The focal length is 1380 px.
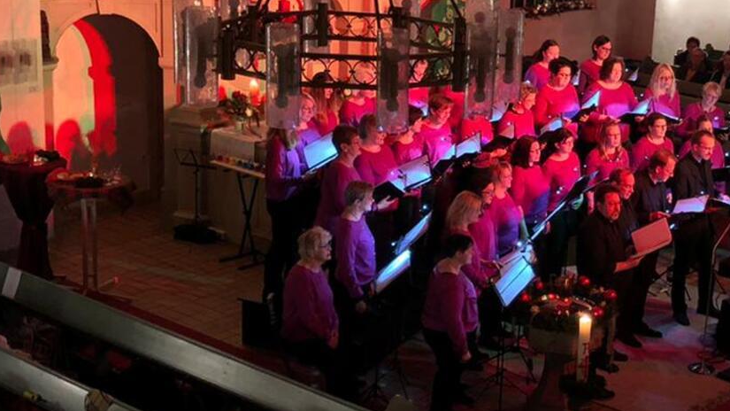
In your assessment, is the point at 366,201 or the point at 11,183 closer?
the point at 366,201

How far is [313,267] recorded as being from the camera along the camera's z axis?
9.49m

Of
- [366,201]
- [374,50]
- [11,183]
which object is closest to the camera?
[366,201]

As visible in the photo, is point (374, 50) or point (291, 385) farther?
point (374, 50)

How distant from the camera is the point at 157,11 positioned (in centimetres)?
1497

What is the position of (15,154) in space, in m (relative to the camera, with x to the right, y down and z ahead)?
(-3.20, -0.47, 13.32)

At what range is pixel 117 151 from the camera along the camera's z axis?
15.7 metres

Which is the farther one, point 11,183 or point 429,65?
point 11,183

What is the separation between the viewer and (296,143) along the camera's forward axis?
40.2ft

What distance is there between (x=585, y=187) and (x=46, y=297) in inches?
182

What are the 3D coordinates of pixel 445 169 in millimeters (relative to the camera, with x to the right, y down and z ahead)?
(747, -332, 12815)

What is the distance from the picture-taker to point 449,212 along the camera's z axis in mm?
10288

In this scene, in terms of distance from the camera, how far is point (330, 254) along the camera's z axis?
9822 mm

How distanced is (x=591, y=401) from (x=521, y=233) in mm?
1702

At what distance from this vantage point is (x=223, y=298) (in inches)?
510

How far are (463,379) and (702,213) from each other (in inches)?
115

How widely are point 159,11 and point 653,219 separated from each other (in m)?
6.04

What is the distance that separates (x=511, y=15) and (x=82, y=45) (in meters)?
8.21

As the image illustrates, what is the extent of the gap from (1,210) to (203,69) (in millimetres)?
6139

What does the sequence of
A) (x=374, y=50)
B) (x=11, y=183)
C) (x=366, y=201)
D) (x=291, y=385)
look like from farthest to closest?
1. (x=374, y=50)
2. (x=11, y=183)
3. (x=366, y=201)
4. (x=291, y=385)

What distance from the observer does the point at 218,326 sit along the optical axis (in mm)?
12241

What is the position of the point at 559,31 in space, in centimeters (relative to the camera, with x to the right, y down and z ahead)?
(294, -264, 2074)

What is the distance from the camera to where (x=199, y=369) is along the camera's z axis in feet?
29.6
